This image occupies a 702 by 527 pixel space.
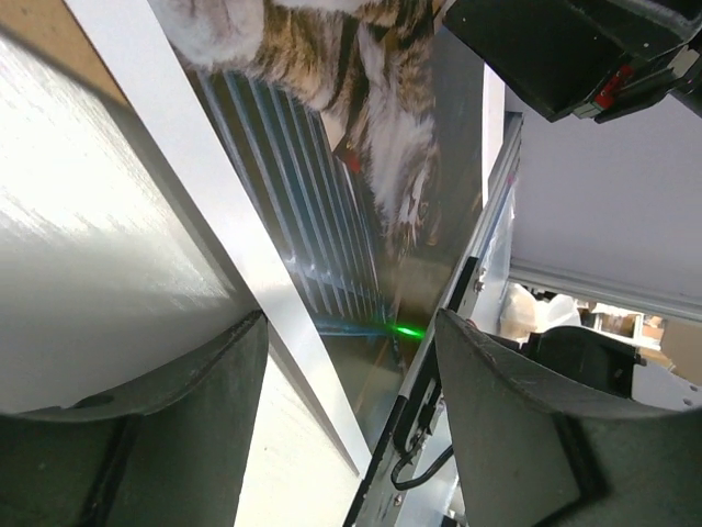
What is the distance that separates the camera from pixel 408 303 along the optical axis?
0.288 m

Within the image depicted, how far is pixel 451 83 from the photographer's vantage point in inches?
10.31

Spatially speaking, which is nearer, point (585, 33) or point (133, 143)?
point (133, 143)

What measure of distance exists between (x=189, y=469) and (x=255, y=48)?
0.103m

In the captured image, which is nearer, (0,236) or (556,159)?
(0,236)

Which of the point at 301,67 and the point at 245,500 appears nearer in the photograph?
the point at 301,67

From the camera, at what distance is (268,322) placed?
0.488ft

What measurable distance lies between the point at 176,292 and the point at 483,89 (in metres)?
0.301

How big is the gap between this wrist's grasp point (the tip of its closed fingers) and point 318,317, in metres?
0.033

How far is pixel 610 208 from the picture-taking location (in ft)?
1.887

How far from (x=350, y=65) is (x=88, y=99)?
9.9 centimetres

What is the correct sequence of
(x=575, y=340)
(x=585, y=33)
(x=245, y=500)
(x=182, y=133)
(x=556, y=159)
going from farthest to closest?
1. (x=556, y=159)
2. (x=575, y=340)
3. (x=585, y=33)
4. (x=245, y=500)
5. (x=182, y=133)

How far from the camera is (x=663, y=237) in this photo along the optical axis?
575 millimetres

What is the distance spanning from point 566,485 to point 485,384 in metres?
0.033

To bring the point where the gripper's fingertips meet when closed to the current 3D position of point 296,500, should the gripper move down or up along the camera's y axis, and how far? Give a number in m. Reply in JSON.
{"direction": "down", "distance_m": 0.097}

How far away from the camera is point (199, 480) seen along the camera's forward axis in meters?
0.086

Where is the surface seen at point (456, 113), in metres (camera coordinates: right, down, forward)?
(0.069, -0.103, 0.288)

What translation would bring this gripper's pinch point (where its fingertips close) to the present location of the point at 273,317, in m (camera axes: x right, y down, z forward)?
(-0.027, 0.000, 0.001)

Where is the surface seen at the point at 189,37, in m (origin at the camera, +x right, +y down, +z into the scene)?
(-0.038, -0.052, 0.096)

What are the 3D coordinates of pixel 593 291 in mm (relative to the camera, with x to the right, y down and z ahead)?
(386, 39, 687)

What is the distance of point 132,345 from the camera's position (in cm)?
10.4

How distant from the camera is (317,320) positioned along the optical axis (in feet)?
0.587

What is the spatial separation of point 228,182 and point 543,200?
0.586 meters

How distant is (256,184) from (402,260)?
14.3cm

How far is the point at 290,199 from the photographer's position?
14.3 centimetres

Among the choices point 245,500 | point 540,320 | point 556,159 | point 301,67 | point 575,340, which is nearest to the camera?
point 301,67

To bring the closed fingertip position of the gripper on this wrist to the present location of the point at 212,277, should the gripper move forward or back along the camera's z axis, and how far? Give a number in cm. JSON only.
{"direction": "back", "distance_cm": 2.7}
